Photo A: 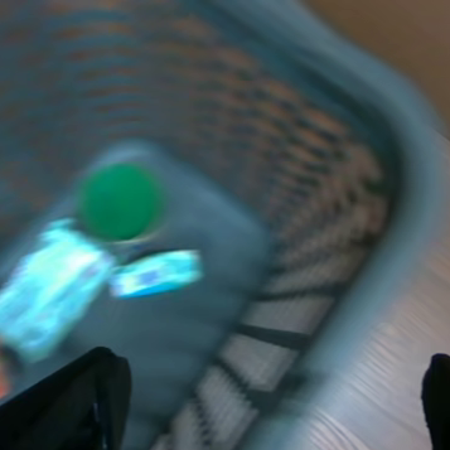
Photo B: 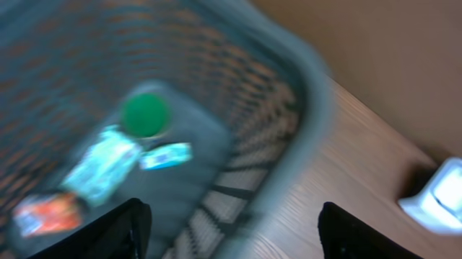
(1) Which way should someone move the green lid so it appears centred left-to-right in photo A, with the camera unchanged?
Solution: right
